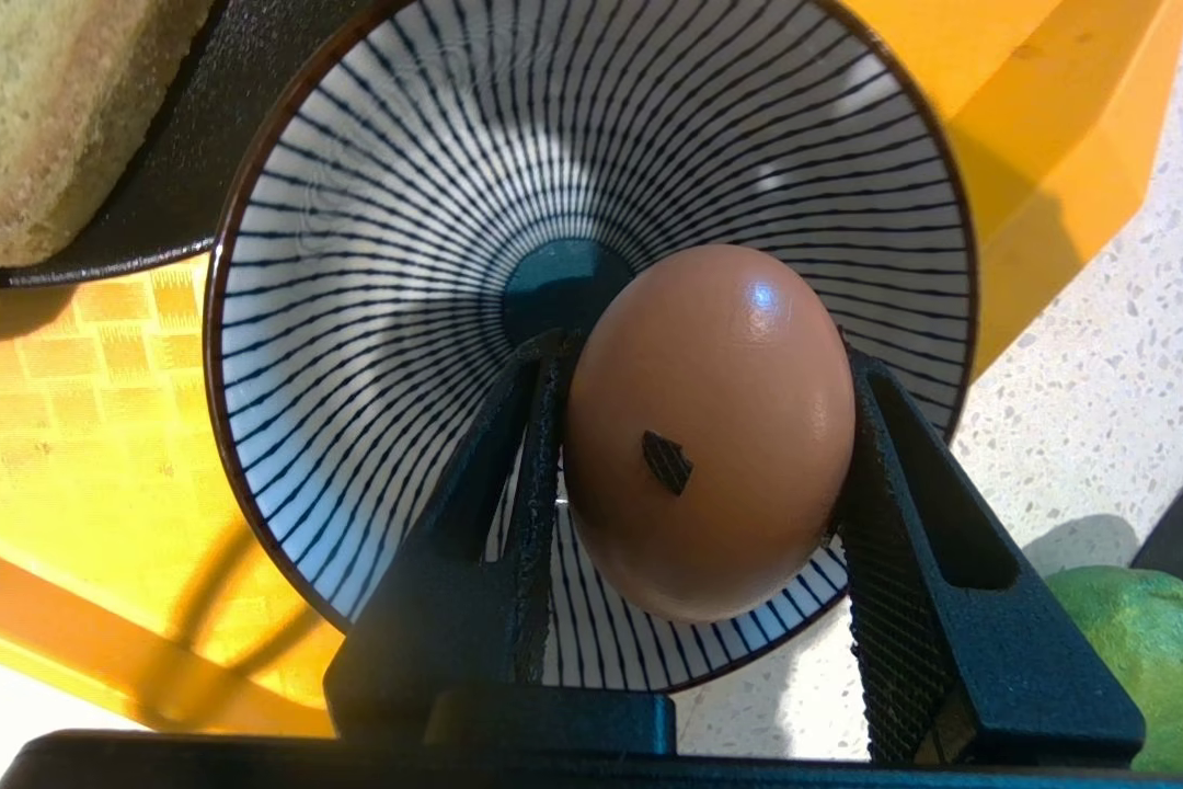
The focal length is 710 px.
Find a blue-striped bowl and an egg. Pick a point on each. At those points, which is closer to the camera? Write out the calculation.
Blue-striped bowl: pixel (386, 275), depth ≈ 11.4 cm
Egg: pixel (710, 433), depth ≈ 8.9 cm
Compare the depths: 8.9 < 11.4
Closer to the camera: egg
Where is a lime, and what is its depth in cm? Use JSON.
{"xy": [1158, 659], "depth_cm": 18.4}
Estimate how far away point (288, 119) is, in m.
0.080
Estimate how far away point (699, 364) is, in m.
0.090
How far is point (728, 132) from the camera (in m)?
0.122
